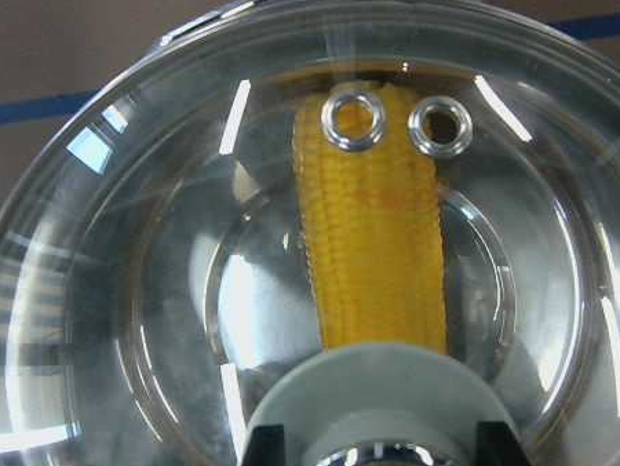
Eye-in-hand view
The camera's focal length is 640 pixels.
Which sits closer to the camera, the spot at column 451, row 392 or the spot at column 347, row 334, in this frame? Answer: Of the spot at column 451, row 392 and the spot at column 347, row 334, the lower depth value goes to the spot at column 451, row 392.
What depth does the camera see the spot at column 288, row 108 at? Answer: In camera coordinates, the spot at column 288, row 108 has a depth of 20.4 cm.
Which object has the greater depth, the spot at column 134, row 155 or the spot at column 565, row 345? Answer: Comparing the spot at column 134, row 155 with the spot at column 565, row 345, the object at greater depth is the spot at column 565, row 345.
Is the spot at column 511, row 279 less than 62 cm out from the lens? Answer yes or no. Answer: Yes
What depth would a depth sensor at the camera report for the spot at column 141, row 378? Answer: From the lens, the spot at column 141, row 378 is about 24.7 cm away.
